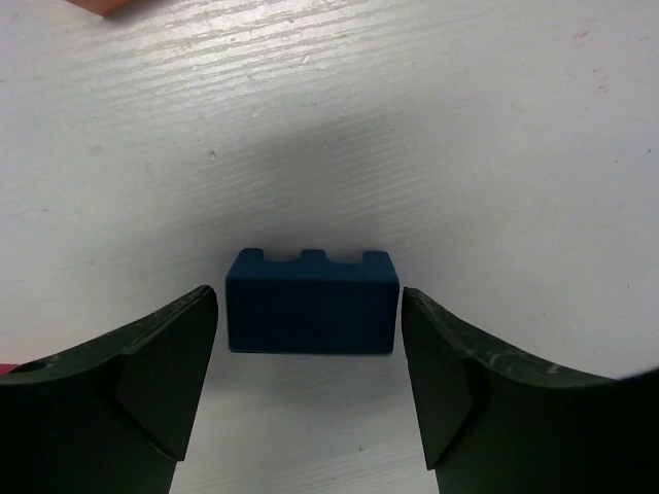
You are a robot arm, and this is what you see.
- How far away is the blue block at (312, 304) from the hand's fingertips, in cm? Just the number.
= 1.3
